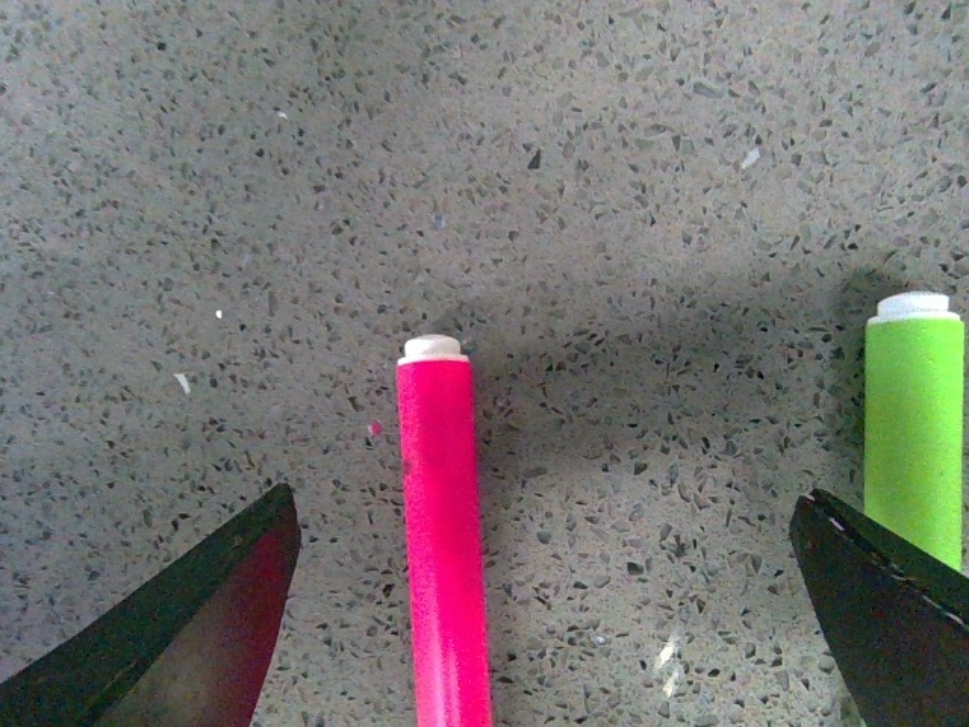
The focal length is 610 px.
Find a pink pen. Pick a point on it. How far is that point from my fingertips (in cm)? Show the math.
Where the fingertips would meet: pixel (531, 506), depth ≈ 10.0 cm
Pink pen: pixel (435, 390), depth ≈ 11.9 cm
Ahead = object depth − fingertip depth = 11.9 − 10.0 = 1.9 cm
Right of the fingertips ≈ -1.8 cm
Down from the fingertips ≈ -1.9 cm
Total distance = √(ahead² + right² + down²) = √(1.9² + (-1.8)² + (-1.9)²) = 3.2 cm
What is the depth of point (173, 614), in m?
0.069
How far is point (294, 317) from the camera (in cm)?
13.9
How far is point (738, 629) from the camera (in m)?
0.118
